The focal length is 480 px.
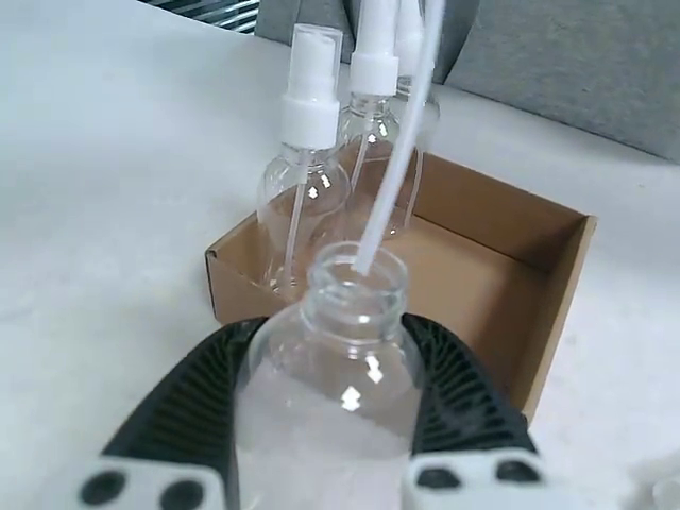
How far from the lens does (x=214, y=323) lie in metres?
0.27

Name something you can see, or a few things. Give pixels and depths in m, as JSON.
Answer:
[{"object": "capped bottles", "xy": [303, 192], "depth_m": 0.208}]

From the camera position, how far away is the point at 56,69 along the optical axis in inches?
18.70

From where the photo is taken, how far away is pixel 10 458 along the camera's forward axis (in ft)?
0.67

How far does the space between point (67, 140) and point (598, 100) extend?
1.471 feet

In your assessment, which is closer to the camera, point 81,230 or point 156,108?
point 81,230

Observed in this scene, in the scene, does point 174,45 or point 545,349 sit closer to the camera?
point 545,349

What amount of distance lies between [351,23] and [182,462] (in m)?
0.54

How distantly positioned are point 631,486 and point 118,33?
0.64m

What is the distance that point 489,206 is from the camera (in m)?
0.32

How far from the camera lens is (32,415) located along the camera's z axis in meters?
0.22

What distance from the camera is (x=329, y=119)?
192 mm

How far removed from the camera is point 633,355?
30.1 cm

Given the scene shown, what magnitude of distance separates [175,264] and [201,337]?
0.200ft

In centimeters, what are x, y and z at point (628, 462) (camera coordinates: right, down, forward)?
(14.3, 10.6, 24.5)

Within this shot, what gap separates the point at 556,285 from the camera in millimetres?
282

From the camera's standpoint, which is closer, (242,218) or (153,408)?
(153,408)

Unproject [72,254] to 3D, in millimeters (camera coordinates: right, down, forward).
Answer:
(-168, -1, 293)
